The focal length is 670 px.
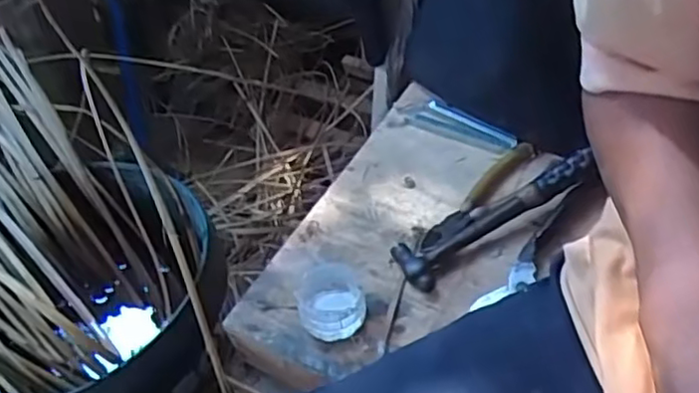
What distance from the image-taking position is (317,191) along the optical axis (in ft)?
3.535

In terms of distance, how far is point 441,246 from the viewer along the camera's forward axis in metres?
0.585

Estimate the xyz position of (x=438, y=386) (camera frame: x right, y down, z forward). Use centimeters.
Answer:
(5.5, 11.7, 40.2)

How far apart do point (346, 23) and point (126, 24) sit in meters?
0.407

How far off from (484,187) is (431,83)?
135 millimetres

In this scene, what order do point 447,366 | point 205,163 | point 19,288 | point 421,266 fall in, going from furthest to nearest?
1. point 205,163
2. point 19,288
3. point 421,266
4. point 447,366

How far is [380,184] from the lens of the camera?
26.01 inches

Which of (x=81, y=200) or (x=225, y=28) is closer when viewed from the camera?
(x=81, y=200)

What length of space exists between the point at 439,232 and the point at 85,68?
1.397 feet

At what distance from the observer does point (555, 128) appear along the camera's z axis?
668mm

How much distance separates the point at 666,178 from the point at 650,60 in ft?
0.171

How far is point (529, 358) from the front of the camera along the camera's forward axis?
0.386 metres

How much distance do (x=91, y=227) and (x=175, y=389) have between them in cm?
21.9

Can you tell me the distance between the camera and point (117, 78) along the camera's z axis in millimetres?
1339

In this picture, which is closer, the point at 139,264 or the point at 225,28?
the point at 139,264

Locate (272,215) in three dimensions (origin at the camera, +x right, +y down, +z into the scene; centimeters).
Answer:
(-12.2, 3.1, 106.7)

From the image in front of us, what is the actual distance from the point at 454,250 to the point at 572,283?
0.171 metres

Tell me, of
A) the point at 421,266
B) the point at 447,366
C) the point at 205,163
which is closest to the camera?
the point at 447,366

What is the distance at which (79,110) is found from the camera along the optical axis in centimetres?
72.5

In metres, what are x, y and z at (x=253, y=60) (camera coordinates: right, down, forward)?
(-0.178, -0.253, 1.257)

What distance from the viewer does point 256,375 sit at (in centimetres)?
61.2

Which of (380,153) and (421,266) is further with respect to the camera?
(380,153)

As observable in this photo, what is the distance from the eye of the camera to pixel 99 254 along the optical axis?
2.398 feet
